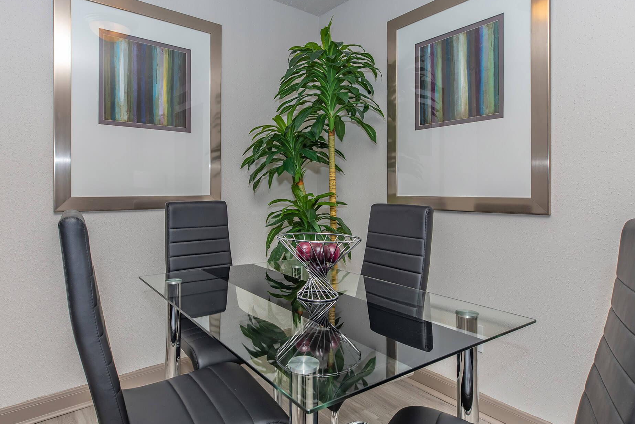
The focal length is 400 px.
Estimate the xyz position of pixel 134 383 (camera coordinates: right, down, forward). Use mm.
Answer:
(-1134, 1055, 2492)

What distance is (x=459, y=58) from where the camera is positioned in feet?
7.68

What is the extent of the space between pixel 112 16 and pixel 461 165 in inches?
89.5

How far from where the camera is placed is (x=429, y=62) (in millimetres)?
2503

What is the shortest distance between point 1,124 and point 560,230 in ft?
9.40

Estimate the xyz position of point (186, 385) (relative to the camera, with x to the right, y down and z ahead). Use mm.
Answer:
(-468, 613, 1442)

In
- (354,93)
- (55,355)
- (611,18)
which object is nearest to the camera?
(611,18)

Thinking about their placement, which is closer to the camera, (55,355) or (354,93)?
(55,355)

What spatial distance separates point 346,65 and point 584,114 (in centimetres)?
136

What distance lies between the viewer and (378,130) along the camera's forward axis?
2897 millimetres

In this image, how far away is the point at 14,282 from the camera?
207 centimetres

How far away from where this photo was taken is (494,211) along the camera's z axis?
223 cm

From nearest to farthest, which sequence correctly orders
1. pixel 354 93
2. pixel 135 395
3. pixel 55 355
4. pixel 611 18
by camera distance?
pixel 135 395
pixel 611 18
pixel 55 355
pixel 354 93

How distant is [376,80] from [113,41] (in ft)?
5.74

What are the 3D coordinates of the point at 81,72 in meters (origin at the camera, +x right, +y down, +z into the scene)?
(-1.36, -0.80, 2.21)

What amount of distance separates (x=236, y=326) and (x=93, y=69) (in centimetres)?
183

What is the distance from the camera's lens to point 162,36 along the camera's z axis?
8.17 ft

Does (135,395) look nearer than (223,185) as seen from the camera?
Yes

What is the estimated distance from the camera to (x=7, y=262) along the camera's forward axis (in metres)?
2.04

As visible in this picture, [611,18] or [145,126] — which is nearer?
[611,18]

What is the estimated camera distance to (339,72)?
2.57m

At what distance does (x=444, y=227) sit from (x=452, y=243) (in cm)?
11

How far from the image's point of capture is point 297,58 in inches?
102
